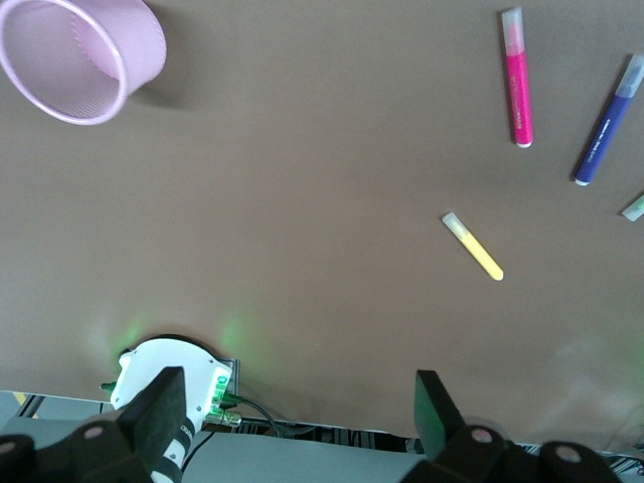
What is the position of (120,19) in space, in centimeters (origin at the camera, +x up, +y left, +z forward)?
(17.2, 15.5, 29.4)

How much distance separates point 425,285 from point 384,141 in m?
0.226

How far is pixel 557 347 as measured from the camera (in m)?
0.627

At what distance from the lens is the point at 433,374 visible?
0.472ft

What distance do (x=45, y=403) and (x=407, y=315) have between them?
2.447 feet

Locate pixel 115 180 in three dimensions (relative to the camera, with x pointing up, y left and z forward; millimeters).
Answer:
(76, 244, 452)

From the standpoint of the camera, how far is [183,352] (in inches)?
24.65

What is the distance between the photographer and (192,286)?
1.830ft

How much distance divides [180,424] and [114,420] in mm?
29

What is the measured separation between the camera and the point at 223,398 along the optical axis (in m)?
0.659

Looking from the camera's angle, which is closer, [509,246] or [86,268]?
[509,246]

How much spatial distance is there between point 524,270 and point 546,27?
30.0 cm

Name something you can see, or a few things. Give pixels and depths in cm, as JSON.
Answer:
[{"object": "pink marker", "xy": [517, 79], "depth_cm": 36.4}, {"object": "yellow marker", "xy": [473, 248], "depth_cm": 49.0}, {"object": "dark purple marker", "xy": [606, 120], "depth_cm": 38.5}, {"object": "pink cup", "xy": [82, 55], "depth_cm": 35.8}]

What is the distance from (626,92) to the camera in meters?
0.366

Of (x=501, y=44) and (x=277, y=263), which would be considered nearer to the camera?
(x=501, y=44)

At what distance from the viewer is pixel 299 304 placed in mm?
577

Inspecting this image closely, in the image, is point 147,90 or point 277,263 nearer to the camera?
point 147,90

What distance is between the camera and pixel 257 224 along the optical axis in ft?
1.599
